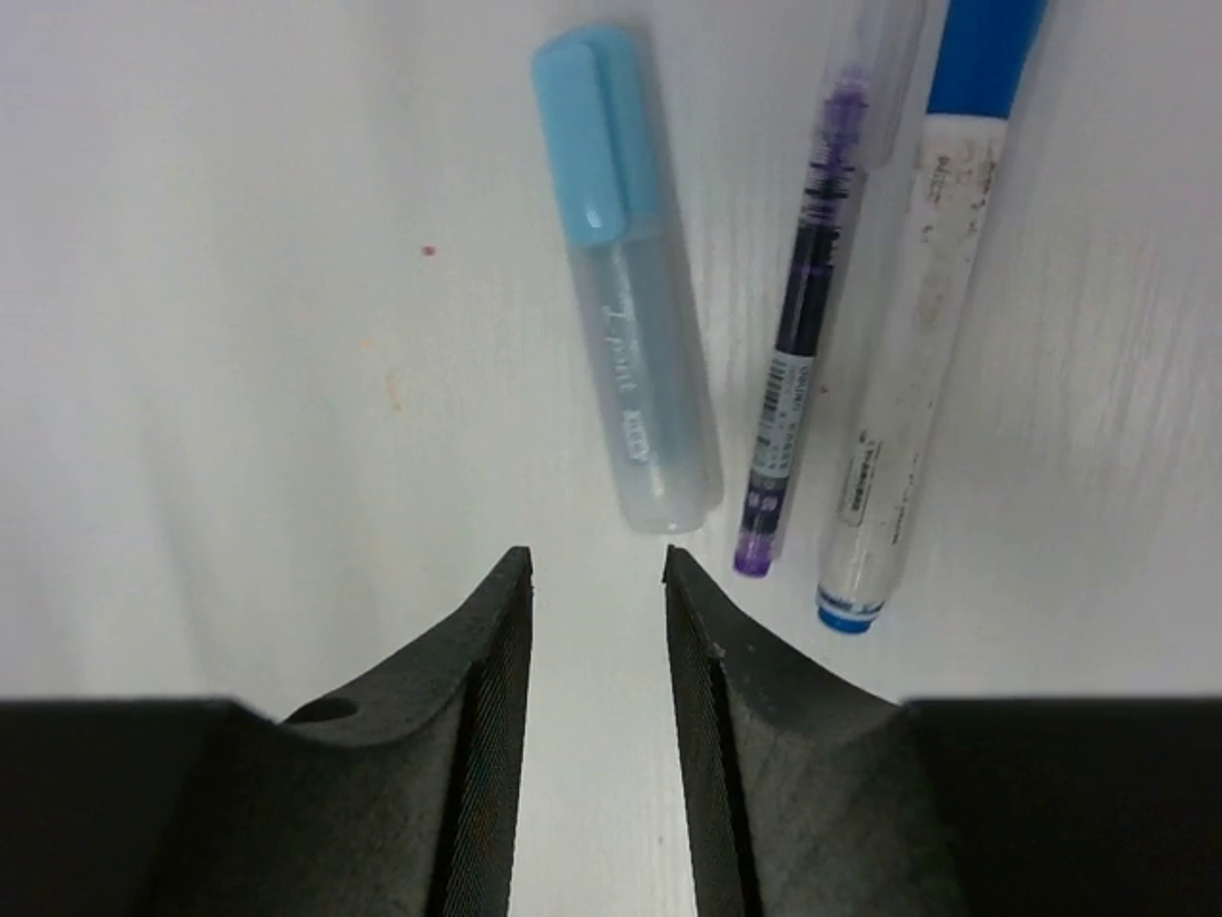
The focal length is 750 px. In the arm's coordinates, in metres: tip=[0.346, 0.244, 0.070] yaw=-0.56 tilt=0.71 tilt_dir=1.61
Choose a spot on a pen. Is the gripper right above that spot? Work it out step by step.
Pen: pixel (990, 33)
Going straight down, the gripper lands at: (686, 486)
Offset right in the picture ≈ 0.059 m
Offset up in the picture ≈ 0.097 m
Picture right, in the arm's axes = (cos(yaw), sin(yaw)) = (cos(-0.56), sin(-0.56)) = (0.847, -0.531)
Picture up, in the arm's axes = (-sin(yaw), cos(yaw)) = (0.531, 0.847)
Move = offset right × picture right + offset up × picture up = 0.059 × (0.847, -0.531) + 0.097 × (0.531, 0.847) = (0.101, 0.051) m
Target = tip + move = (0.346, 0.244) + (0.101, 0.051) = (0.447, 0.295) m
Distance to move = √(0.101² + 0.051²) = 0.113 m
Lined up (within 0.02 m)? 0.113 ≥ 0.02, so no
